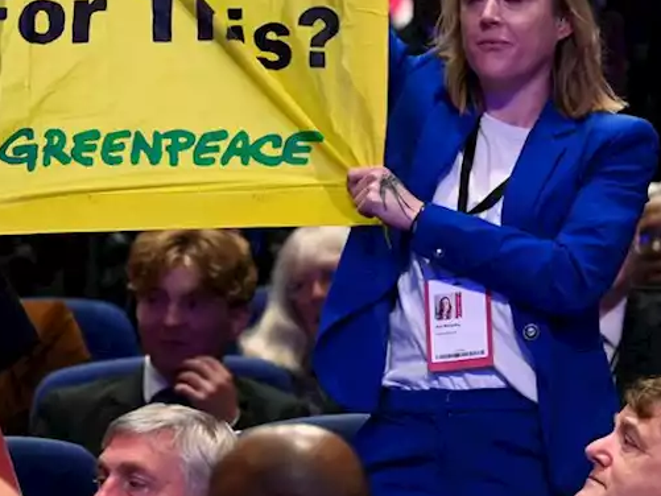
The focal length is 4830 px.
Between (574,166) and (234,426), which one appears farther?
(234,426)

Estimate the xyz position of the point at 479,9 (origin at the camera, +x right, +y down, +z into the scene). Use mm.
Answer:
(256, -409, 8310)

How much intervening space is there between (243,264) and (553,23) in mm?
3033

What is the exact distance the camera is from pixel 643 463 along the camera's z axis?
7902 mm

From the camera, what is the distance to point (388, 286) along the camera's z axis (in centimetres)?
844

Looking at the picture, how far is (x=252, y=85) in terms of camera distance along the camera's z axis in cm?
853

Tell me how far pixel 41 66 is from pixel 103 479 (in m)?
0.80

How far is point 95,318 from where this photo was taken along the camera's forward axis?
1244cm

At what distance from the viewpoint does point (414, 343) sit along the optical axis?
27.6 feet

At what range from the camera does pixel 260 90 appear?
28.0 ft

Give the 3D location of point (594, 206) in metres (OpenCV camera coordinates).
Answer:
(0.45, -0.07, 8.30)

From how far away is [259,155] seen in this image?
334 inches

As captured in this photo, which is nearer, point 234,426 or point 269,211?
point 269,211

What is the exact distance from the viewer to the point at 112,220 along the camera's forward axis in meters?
8.49

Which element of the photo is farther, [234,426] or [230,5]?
[234,426]

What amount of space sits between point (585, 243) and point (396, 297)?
42cm

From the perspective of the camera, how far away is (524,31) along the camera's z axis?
8287mm

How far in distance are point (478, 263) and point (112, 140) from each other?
29.8 inches

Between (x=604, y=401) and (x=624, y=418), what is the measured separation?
398 millimetres

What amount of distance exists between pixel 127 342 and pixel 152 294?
4.11 feet

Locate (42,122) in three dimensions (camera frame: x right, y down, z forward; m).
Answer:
(-0.51, -0.22, 8.52)
